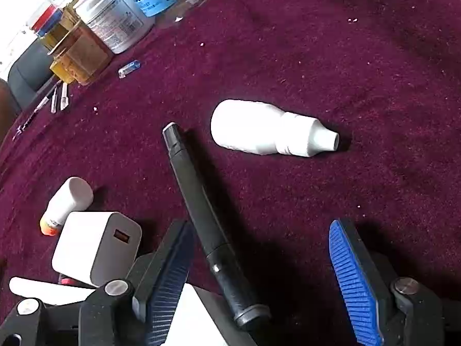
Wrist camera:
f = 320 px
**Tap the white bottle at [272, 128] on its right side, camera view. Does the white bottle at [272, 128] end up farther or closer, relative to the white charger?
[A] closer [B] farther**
A

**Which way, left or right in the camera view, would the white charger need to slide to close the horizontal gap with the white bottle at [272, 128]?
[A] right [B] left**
A

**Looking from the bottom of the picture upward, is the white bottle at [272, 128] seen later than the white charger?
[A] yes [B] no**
A

